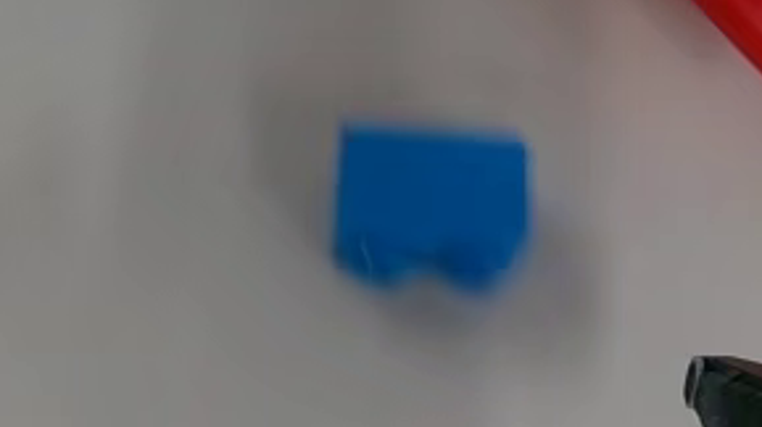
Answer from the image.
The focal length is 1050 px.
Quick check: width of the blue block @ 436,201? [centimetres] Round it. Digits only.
3

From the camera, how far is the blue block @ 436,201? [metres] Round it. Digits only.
0.17

